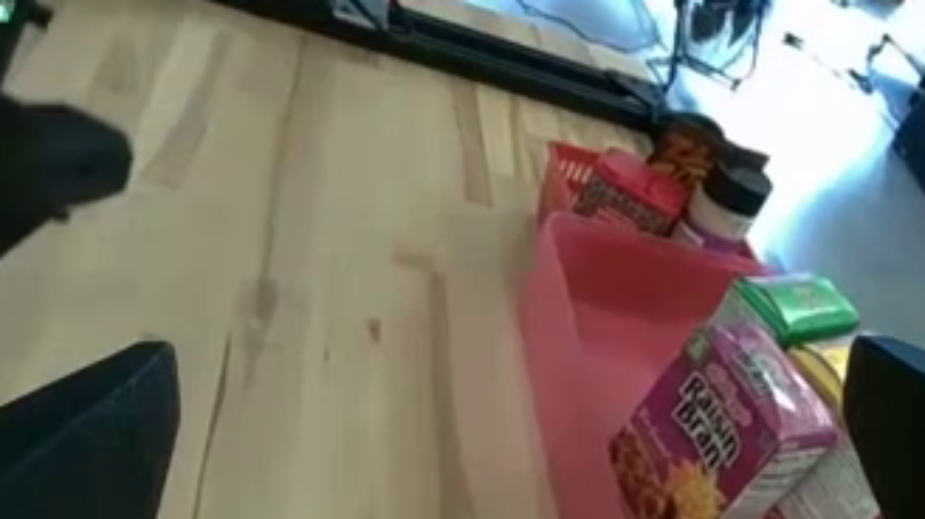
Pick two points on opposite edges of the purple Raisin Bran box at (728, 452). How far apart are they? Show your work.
Actual span ≈ 7.9 cm
Edges: (655, 384), (778, 500)
Span in pixels = √((778 - 655)² + (500 - 384)²) = 169 px
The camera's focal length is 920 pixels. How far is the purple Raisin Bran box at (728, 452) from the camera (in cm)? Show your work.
Distance from the camera = focal length · actual span / span in pixels = 920 · 7.9 / 169 = 43.0 cm
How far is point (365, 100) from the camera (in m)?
0.764
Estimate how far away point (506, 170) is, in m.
0.758
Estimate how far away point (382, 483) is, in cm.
46.3
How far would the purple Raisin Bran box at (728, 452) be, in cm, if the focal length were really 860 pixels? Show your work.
Distance from the camera = focal length · actual span / span in pixels = 860 · 7.9 / 169 = 40.2 cm
